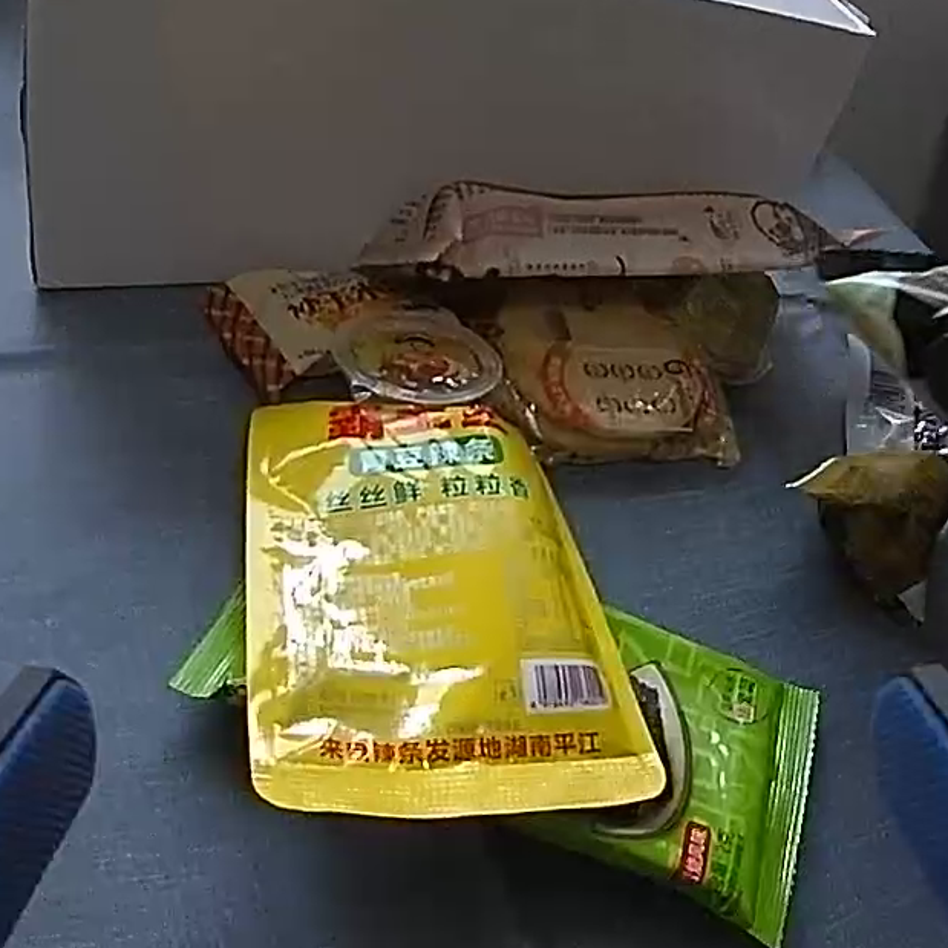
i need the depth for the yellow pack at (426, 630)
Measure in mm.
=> Around 203 mm.
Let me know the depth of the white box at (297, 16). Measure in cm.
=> 24.2 cm or so.
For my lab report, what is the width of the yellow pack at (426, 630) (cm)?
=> roughly 8.3 cm
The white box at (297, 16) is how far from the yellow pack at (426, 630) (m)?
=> That's roughly 0.166 m.
